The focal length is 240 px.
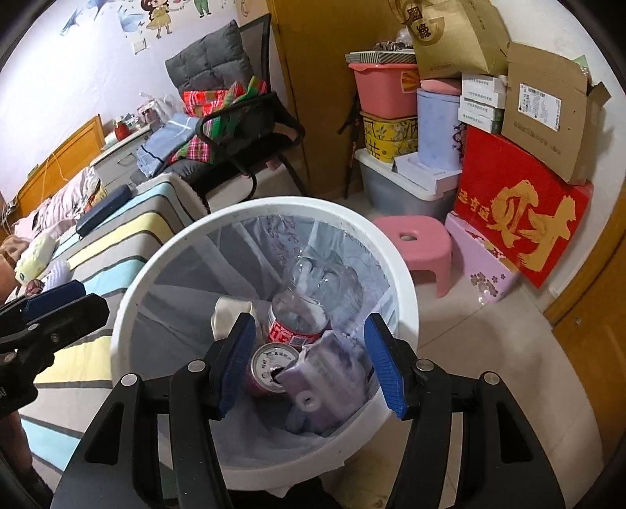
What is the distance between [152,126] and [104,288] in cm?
107.0

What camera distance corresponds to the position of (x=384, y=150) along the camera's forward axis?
0.772 m

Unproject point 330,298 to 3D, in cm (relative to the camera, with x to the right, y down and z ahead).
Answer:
(2.4, 4.1, 24.7)

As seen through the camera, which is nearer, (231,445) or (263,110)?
(231,445)

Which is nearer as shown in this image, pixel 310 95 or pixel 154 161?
pixel 154 161

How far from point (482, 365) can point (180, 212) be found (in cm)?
82.1

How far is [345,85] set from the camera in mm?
726

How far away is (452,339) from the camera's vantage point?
1.891 feet

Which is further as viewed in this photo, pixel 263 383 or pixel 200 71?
pixel 200 71

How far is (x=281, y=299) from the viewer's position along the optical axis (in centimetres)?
24.2

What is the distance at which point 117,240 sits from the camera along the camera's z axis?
26.3 cm

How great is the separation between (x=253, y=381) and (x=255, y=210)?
0.529 ft

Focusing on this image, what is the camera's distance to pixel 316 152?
89.9cm

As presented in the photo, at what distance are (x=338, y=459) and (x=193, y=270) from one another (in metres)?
0.220

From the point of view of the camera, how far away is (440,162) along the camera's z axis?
62.4 cm

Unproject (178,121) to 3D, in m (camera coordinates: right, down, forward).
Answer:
(-0.490, -0.524, 0.711)

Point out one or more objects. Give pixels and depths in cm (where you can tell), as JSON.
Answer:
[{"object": "pink stool", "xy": [414, 243], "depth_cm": 61.9}, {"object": "purple packet", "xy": [333, 376]}]

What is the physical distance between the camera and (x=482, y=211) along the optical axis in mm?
552
